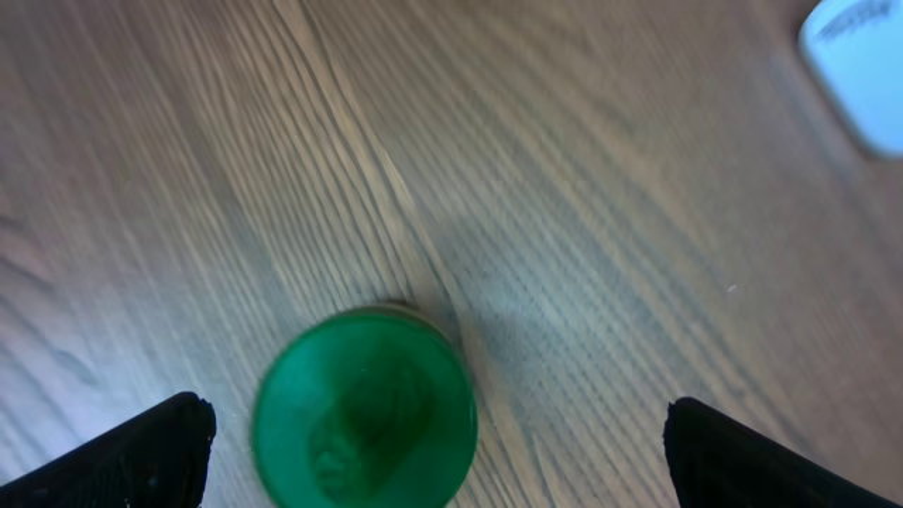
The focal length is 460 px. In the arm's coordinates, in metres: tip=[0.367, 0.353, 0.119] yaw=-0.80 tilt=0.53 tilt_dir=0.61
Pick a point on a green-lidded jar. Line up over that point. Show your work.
Green-lidded jar: pixel (364, 422)
Spot straight below the gripper: (435, 385)
Error right in the picture ≈ -0.020 m
Error up in the picture ≈ -0.010 m
Picture right, in the arm's axes = (cos(yaw), sin(yaw)) = (cos(-0.80), sin(-0.80)) = (0.697, -0.717)
Picture up, in the arm's axes = (-sin(yaw), cos(yaw)) = (0.717, 0.697)
Move = error right × picture right + error up × picture up = -0.020 × (0.697, -0.717) + (-0.010) × (0.717, 0.697) = (-0.021, 0.007) m
New position = tip + move = (0.367, 0.353) + (-0.021, 0.007) = (0.346, 0.360) m
Distance to move = √((-0.021)² + 0.007²) = 0.022 m
Lined up to begin with (within 0.02 m)? 0.022 ≥ 0.02, so no
